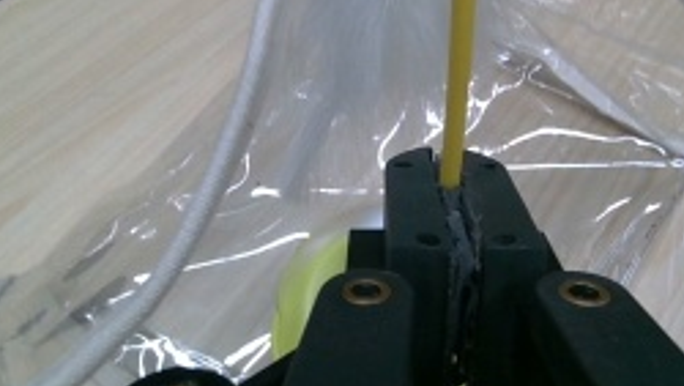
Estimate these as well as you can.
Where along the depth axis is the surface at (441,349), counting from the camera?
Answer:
8.5cm
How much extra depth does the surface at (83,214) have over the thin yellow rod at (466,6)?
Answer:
19.1cm
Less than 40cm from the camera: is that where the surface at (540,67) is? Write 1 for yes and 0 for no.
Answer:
1
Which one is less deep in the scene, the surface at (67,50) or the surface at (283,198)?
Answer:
the surface at (283,198)
